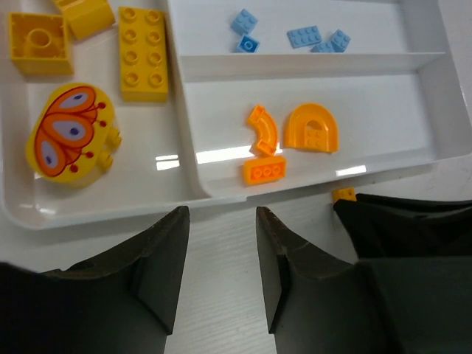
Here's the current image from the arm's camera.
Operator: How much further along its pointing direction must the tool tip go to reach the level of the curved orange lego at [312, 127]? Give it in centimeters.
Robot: 11.4
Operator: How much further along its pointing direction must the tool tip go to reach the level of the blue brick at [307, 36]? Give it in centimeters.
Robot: 18.7
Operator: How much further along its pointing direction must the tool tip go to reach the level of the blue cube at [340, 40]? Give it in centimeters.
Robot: 18.7
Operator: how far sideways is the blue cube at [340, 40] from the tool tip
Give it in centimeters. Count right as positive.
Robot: 10.2
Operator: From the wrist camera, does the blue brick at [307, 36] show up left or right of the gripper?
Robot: right
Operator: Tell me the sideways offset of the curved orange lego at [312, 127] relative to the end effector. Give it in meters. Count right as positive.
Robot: 0.072
